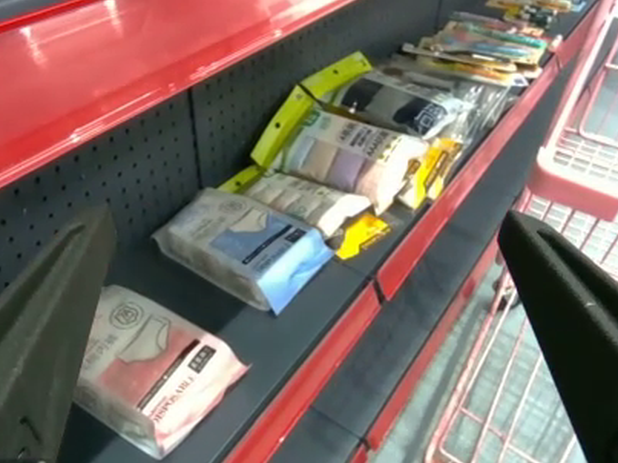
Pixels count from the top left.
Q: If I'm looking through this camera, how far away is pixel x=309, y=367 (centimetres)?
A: 55.9
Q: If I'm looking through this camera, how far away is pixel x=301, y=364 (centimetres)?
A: 55.3
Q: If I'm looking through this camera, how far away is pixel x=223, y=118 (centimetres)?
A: 76.2
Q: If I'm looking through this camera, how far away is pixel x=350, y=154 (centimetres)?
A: 74.6
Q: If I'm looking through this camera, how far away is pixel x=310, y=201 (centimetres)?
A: 69.0
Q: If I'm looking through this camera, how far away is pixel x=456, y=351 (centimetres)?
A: 115.8
